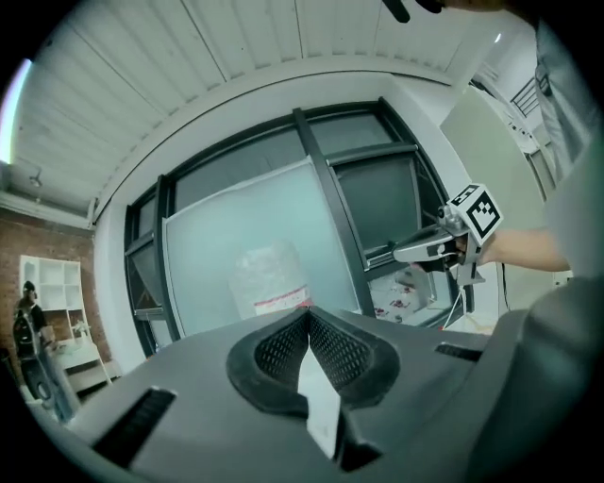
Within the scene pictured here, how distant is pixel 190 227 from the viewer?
1143mm

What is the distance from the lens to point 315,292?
38.21 inches

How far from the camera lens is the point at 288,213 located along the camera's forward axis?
3.489 ft

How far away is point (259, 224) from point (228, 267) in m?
0.427

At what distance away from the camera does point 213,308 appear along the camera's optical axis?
102.2 centimetres

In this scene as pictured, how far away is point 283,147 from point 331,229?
37.68 inches

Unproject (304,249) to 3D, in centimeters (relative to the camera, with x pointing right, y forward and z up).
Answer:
(1.1, 101.8, -6.7)

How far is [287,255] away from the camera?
423 mm

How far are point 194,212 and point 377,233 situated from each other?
170.7 cm

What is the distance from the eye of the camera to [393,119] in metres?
1.060

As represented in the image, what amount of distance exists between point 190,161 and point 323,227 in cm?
160.5

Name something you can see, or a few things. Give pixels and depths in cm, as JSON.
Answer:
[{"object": "bottle", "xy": [269, 278], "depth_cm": 37.7}]

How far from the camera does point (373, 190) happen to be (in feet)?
3.698

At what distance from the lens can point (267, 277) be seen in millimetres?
376

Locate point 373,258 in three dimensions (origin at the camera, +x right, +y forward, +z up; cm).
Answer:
(46.6, 88.2, -11.8)

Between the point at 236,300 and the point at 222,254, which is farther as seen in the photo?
the point at 222,254

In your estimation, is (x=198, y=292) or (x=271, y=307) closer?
(x=271, y=307)

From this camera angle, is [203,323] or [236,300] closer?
[236,300]
